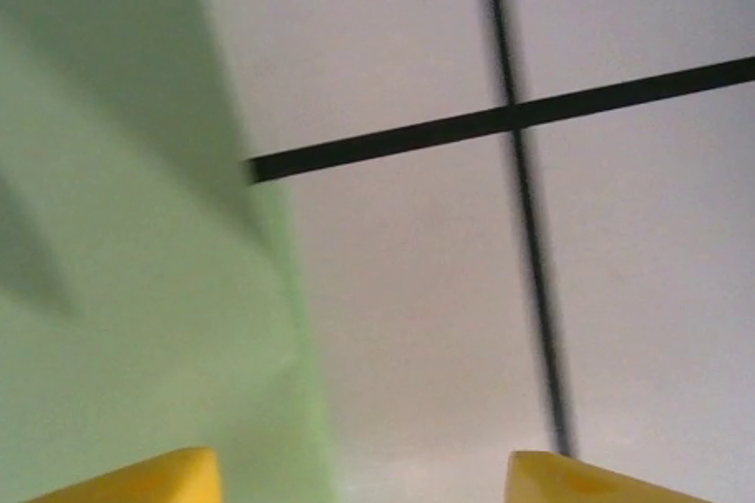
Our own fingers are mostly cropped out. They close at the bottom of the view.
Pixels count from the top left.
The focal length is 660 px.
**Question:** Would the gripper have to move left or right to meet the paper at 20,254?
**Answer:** Left for the paper at 20,254.

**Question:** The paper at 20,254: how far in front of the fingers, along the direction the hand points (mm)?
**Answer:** That'd be 23 millimeters.

